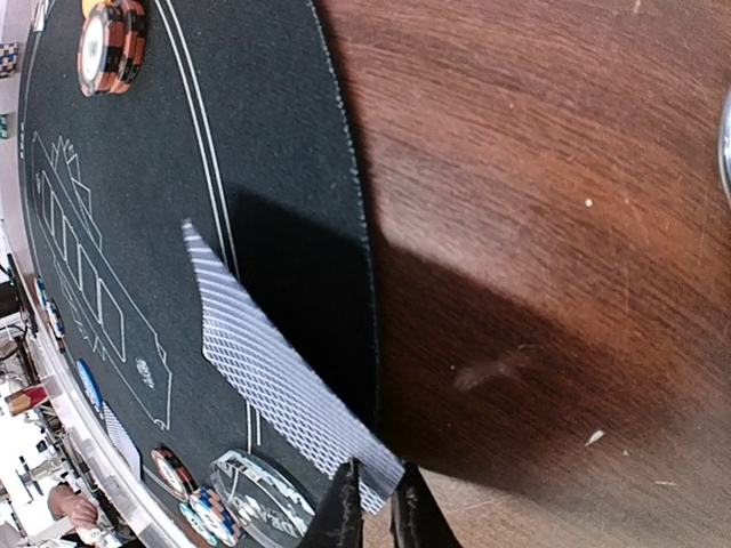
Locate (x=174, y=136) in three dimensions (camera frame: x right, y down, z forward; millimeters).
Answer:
(-65, -44, 111)

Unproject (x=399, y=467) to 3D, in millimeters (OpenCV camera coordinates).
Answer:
(6, 44, 79)

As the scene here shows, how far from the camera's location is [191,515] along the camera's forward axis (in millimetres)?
216

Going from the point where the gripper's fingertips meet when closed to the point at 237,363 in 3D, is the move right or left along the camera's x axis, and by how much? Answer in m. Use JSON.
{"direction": "left", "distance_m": 0.045}

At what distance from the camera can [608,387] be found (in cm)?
6.5

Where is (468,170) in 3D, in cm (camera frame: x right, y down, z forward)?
(1.8, -1.9, 6.9)

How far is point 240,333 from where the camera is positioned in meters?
0.107

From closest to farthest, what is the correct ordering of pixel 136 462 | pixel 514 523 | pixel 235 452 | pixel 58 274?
1. pixel 514 523
2. pixel 235 452
3. pixel 58 274
4. pixel 136 462

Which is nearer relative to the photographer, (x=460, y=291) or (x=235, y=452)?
(x=460, y=291)

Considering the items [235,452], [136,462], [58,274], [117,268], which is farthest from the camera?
[136,462]

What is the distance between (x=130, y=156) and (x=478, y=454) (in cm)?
16.0

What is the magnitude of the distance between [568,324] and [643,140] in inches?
1.43

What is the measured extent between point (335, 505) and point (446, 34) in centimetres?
9.6

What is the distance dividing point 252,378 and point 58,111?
0.226 m

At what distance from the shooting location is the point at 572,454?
7.2 centimetres

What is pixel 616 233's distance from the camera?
2.28 inches

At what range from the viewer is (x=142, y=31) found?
0.106 meters

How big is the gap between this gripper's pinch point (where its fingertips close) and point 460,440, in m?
0.025

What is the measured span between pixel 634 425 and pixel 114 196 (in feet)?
0.665

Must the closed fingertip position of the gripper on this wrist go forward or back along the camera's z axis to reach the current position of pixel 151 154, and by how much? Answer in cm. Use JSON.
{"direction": "forward", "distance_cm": 3.0}

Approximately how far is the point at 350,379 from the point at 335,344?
0.034ft

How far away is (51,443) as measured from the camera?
2.350 metres

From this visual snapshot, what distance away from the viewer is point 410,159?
7.5cm

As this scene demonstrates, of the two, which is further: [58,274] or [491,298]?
[58,274]

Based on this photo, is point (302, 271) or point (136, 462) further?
point (136, 462)

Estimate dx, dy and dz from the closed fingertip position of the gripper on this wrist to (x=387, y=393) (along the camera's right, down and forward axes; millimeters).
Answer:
(3, -24, 3)

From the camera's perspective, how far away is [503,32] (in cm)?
5.8
